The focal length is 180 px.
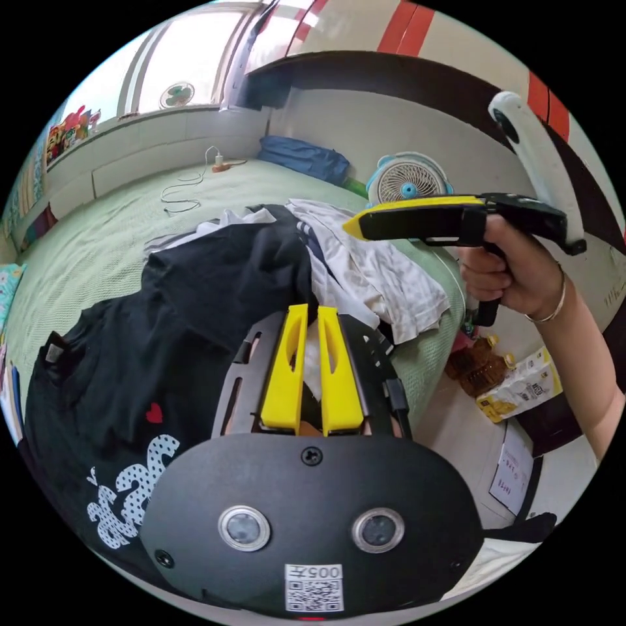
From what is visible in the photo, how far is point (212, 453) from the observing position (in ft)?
0.143

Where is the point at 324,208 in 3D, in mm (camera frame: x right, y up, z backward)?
(20, 267, -405)

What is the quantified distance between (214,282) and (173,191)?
0.821 metres

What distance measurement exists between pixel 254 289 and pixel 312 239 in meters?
0.157

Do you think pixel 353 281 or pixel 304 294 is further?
pixel 353 281

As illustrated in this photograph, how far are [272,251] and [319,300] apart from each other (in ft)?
0.327

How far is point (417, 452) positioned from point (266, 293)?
8.14 inches

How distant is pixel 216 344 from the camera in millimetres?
188

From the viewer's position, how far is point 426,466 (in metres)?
0.041

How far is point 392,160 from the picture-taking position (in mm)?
522

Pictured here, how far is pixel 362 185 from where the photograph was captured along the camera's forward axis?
3.281 feet

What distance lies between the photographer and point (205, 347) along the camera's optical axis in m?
0.184

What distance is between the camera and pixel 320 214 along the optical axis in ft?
1.207

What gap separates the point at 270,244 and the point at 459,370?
4.435ft

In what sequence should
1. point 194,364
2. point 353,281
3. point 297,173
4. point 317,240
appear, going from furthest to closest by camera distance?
point 297,173
point 317,240
point 353,281
point 194,364

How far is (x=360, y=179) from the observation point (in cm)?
99.6

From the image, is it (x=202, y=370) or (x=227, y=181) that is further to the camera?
(x=227, y=181)

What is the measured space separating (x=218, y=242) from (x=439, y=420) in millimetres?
1279

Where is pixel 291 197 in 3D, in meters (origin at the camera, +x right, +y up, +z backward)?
(-0.103, 0.494, -0.659)

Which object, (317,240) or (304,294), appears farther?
(317,240)

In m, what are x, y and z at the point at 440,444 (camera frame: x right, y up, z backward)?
(0.704, -0.720, -0.738)

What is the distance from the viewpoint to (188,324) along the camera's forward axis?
7.25 inches

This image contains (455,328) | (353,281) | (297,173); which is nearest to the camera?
(353,281)
